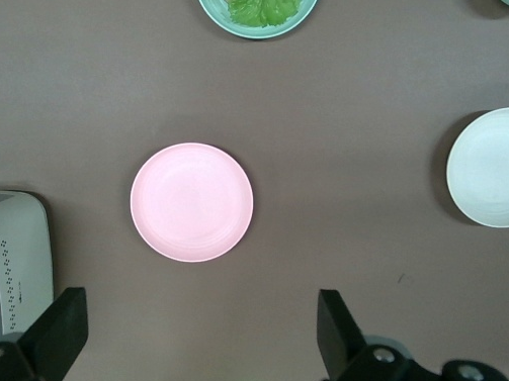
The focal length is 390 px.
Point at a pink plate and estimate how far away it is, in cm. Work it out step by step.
Pixel: (190, 191)
Edges: (131, 202), (252, 202)
Size in the image = 252 - 131 = 121 px
Real size: about 19.8 cm
Distance = focal length * real size / size in the image = 390 * 19.8 / 121 = 63.8 cm
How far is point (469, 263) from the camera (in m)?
0.675
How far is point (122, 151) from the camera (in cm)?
64.6
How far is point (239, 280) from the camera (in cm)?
67.8
